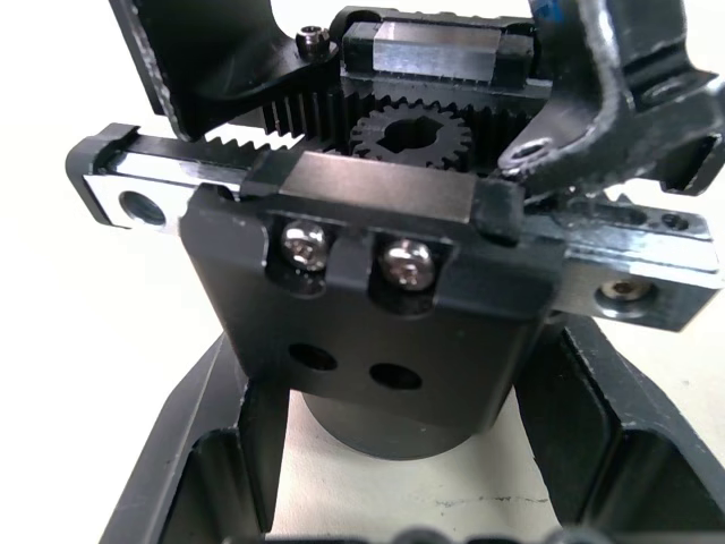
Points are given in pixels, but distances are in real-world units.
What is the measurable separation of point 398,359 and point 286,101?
0.05 metres

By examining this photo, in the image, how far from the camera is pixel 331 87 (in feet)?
0.24

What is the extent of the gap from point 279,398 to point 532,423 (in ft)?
0.15

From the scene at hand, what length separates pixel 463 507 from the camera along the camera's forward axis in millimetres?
89

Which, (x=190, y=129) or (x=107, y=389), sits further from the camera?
(x=107, y=389)

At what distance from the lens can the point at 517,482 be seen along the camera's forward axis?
0.09m

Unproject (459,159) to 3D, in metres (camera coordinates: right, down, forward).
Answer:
(0.013, -0.015, 0.062)

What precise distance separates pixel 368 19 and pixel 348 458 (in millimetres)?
86

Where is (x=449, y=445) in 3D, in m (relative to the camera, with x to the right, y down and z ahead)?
(0.018, 0.038, 0.094)

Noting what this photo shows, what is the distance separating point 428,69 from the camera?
0.08 m

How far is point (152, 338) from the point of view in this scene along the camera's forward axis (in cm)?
11.1

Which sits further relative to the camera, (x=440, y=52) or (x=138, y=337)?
(x=138, y=337)

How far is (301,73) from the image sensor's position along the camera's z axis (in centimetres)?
7.5

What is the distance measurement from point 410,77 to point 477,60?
1.2 centimetres

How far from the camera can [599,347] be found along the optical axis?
0.07 metres

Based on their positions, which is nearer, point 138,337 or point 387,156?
point 387,156

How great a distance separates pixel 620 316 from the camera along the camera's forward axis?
0.06 meters

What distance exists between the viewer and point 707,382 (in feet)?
0.33

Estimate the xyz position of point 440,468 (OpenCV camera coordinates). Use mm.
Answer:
(17, 42, 94)

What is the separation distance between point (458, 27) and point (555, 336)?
5.3cm

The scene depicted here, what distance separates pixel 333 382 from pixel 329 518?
0.144 feet
